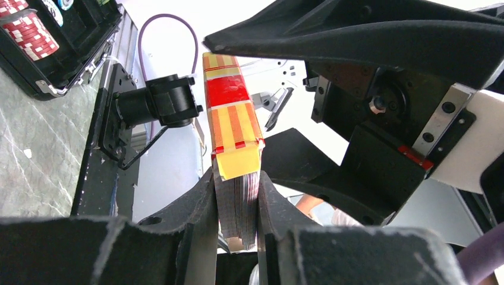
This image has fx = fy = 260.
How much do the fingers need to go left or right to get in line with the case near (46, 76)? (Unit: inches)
Close to 9 in to the left.
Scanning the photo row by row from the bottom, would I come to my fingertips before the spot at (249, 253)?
No.
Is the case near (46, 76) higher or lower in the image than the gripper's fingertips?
In the image, the case near (46, 76) appears higher than the gripper's fingertips.
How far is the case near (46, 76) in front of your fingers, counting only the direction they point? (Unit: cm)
Approx. 15 cm.
